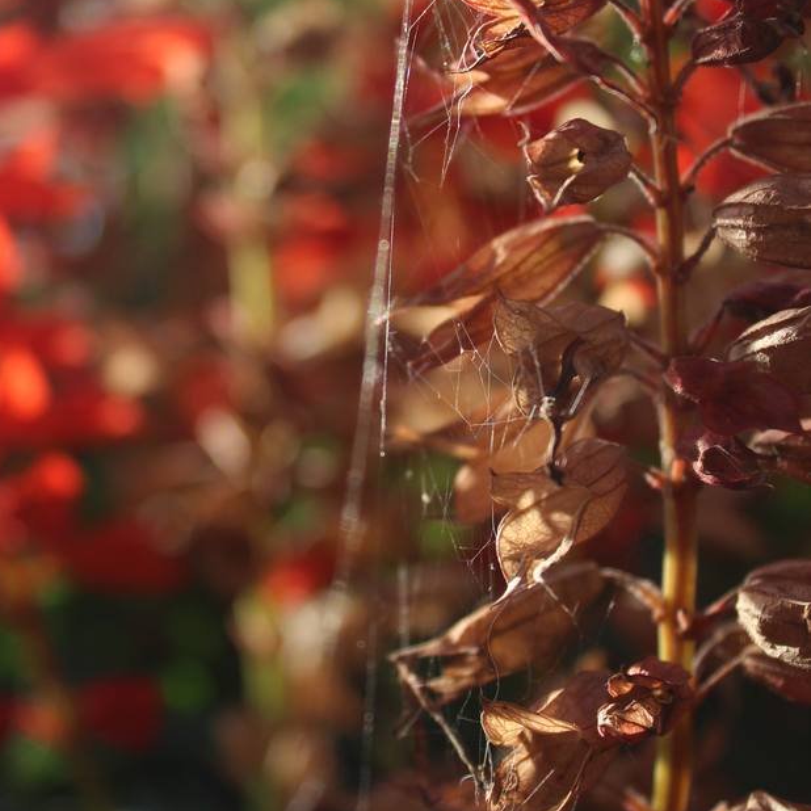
The dried seed pod seen at (509, 631) has a depth from the camera of 8 in.
